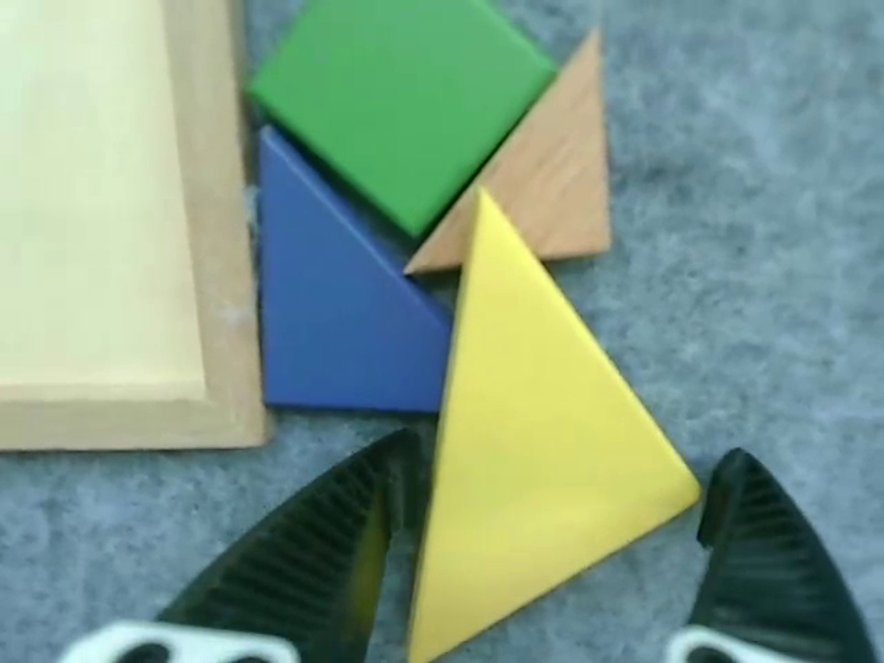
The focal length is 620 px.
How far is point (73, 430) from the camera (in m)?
0.12
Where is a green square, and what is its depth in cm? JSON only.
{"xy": [402, 97], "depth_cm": 10.0}
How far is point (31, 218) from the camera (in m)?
0.11
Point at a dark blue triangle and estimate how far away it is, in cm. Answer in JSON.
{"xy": [339, 318], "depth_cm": 11.1}
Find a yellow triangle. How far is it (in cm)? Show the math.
Pixel: (532, 430)
Opposite edges: (439, 426), (684, 463)
Apparent span = √((684 − 439)² + (463 − 426)²) = 248 px
Actual span ≈ 4.3 cm
Distance = focal length × actual span ÷ apparent span = 620 × 4.3 ÷ 248 = 10.8 cm
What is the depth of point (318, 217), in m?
0.11
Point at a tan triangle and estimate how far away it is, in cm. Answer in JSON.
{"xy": [546, 181], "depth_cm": 10.2}
